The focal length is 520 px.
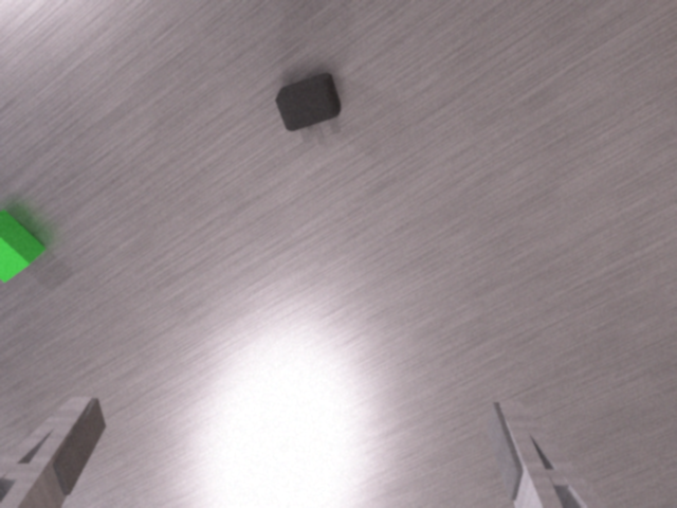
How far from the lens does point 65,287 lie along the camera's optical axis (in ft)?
1.478

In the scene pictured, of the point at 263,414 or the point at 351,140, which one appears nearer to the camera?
the point at 351,140

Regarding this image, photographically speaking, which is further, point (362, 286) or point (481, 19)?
point (362, 286)

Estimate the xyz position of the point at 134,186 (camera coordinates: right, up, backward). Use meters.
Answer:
(-0.160, 0.053, -0.409)

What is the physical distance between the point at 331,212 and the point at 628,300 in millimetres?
277

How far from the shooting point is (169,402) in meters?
0.512

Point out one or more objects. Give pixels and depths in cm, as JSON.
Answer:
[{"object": "charger", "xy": [310, 106], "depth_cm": 34.4}, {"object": "block", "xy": [15, 247], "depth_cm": 40.7}]

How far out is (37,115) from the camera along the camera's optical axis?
384 millimetres

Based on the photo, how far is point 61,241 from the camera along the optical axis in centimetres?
43.1

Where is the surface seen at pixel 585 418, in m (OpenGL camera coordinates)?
(0.250, -0.166, -0.527)

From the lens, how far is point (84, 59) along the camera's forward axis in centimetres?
36.6

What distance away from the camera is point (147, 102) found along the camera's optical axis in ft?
1.246

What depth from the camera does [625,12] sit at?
14.01 inches

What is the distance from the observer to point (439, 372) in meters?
0.498

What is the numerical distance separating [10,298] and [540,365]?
485 millimetres

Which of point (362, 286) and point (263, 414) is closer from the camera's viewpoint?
point (362, 286)

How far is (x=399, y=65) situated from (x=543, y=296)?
0.781ft

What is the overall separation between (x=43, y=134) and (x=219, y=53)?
0.149 meters
